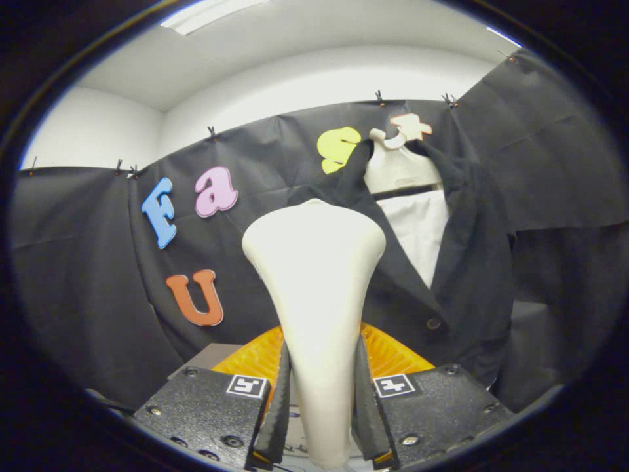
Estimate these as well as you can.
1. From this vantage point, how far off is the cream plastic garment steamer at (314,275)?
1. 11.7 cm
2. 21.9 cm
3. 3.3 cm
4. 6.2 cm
1
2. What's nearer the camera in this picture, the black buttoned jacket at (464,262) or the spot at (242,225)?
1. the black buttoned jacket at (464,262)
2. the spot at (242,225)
1
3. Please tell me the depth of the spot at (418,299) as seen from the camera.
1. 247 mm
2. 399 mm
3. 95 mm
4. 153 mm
1
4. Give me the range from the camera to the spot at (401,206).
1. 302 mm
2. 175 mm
1
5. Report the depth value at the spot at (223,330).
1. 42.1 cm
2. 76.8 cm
2
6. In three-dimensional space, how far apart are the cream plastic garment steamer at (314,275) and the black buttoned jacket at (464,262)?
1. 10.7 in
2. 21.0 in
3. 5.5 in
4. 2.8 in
1
